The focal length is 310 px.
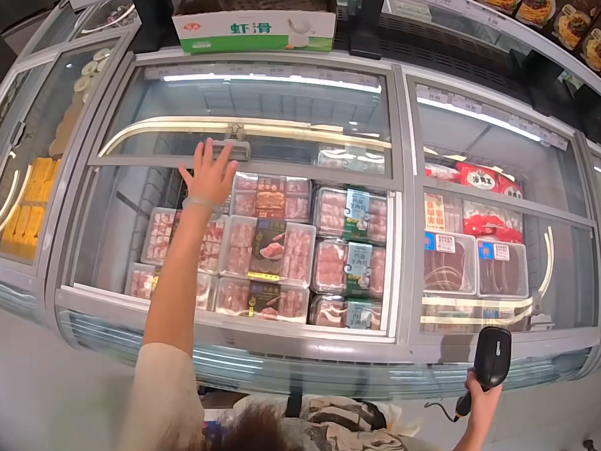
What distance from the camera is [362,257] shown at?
32.14 inches

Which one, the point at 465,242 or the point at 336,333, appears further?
the point at 465,242

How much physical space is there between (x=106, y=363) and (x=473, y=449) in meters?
0.79

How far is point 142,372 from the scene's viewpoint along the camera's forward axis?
0.27m

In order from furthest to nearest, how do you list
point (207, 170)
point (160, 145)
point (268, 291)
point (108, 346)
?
point (160, 145), point (268, 291), point (108, 346), point (207, 170)

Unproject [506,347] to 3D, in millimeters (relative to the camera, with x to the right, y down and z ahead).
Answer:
(333, 187, 374)

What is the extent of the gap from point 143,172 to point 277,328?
0.61 metres

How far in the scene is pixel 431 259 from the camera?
788mm

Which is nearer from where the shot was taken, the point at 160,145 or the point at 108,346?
the point at 108,346

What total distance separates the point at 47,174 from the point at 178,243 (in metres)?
1.15

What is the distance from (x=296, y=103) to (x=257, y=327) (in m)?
0.60

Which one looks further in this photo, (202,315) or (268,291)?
(268,291)

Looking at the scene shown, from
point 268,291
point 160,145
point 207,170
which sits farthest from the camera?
point 160,145

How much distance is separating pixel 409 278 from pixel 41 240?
791 millimetres

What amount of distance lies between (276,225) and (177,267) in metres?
0.45

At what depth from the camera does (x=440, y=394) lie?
0.57 meters

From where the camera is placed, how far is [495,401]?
0.35 metres

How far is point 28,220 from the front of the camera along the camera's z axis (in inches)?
33.23

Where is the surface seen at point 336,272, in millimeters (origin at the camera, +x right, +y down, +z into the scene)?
(97, 126, 808)

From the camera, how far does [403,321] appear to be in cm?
50.7

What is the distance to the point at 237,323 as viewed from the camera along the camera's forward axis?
513 mm

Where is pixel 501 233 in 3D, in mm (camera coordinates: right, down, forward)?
(690, 19, 875)

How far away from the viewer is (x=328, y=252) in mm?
820
